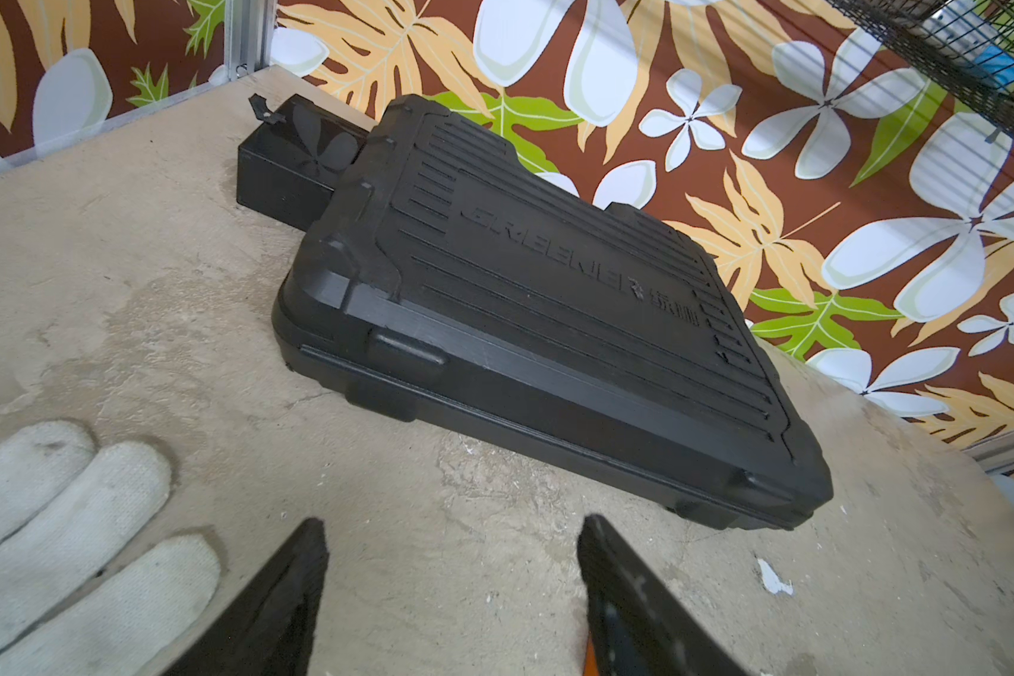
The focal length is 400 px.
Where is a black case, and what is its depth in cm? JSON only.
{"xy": [508, 313], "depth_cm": 22.4}
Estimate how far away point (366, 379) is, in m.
0.206
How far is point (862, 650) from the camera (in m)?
0.283
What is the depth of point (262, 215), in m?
0.302
